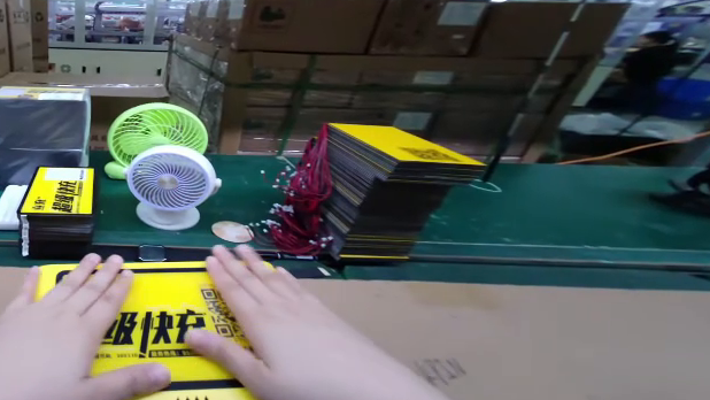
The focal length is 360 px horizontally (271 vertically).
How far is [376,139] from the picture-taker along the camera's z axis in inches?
26.37

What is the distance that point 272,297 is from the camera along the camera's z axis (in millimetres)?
344

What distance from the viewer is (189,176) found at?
1.914ft

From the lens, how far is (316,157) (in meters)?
0.720

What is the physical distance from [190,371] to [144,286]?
0.268 ft

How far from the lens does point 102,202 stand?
2.161 feet

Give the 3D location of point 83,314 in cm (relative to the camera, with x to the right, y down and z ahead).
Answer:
(-17.1, 12.4, 24.7)

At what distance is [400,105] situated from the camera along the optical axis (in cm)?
134.0

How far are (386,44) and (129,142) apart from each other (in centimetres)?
78.4

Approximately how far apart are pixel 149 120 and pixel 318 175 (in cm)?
34.2

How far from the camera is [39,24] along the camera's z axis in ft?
3.760

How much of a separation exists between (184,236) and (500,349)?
408mm

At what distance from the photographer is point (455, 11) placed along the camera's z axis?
113.9 centimetres

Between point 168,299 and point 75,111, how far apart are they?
46.3 cm

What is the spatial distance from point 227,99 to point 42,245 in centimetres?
74.7

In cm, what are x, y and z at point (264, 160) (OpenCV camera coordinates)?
(-19.1, -12.0, 109.1)

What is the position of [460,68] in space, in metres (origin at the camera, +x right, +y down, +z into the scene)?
(0.296, -0.492, 1.319)

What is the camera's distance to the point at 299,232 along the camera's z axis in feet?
2.509
